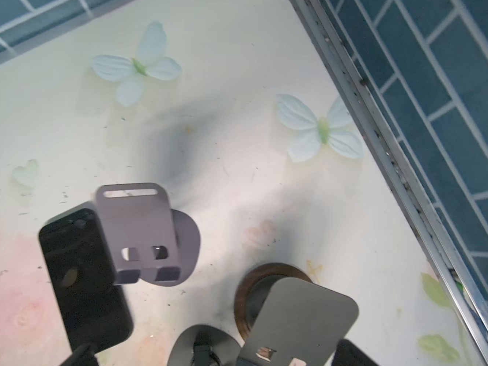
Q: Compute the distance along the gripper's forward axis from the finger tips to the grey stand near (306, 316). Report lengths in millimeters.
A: 76 millimeters.
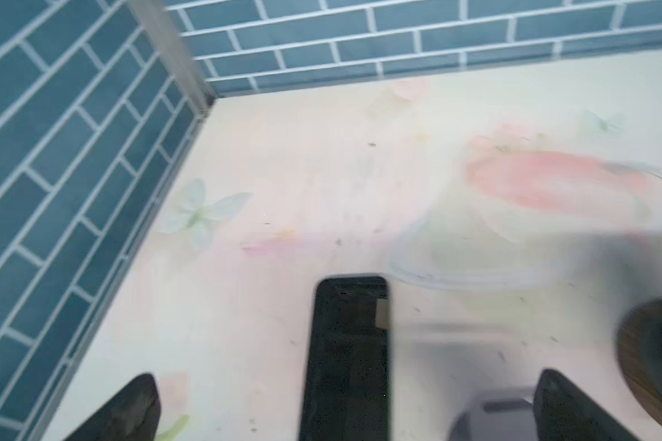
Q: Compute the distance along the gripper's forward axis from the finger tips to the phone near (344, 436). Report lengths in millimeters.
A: 110 millimeters.
